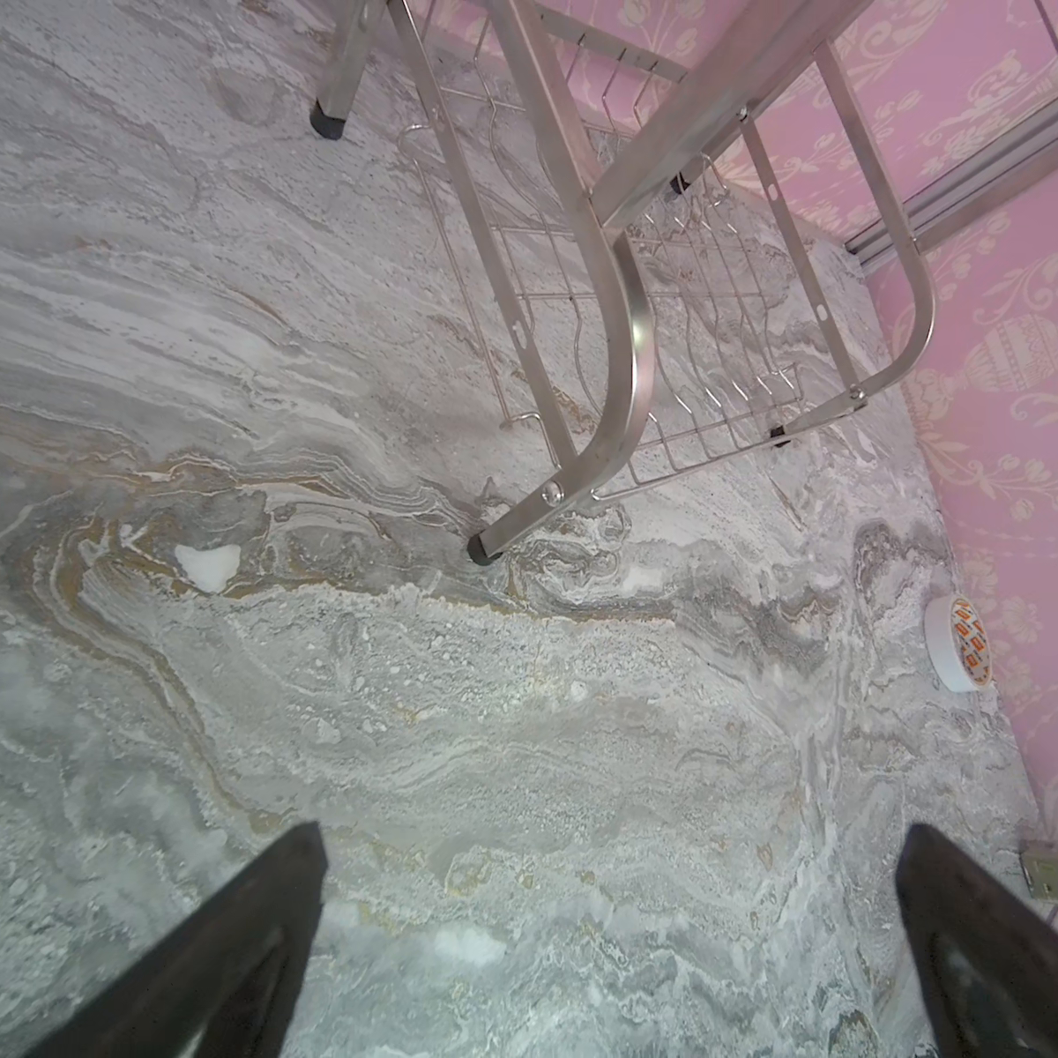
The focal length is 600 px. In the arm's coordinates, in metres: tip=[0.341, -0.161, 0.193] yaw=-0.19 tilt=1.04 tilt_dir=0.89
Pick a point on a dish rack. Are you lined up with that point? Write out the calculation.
Dish rack: pixel (630, 320)
Where the gripper would land, going straight down: (303, 822)
Gap right in the image ≈ 0.039 m
Gap up in the image ≈ 0.142 m
Image right, in the arm's axes = (cos(yaw), sin(yaw)) = (cos(-0.19), sin(-0.19)) = (0.982, -0.189)
Image up, in the arm's axes = (-sin(yaw), cos(yaw)) = (0.189, 0.982)
Move = gap right × image right + gap up × image up = 0.039 × (0.982, -0.189) + 0.142 × (0.189, 0.982) = (0.065, 0.132) m
Goal = tip + move = (0.341, -0.161) + (0.065, 0.132) = (0.406, -0.029) m
Distance to move = √(0.065² + 0.132²) = 0.147 m
Lined up (within 0.02 m)? 0.147 ≥ 0.02, so no
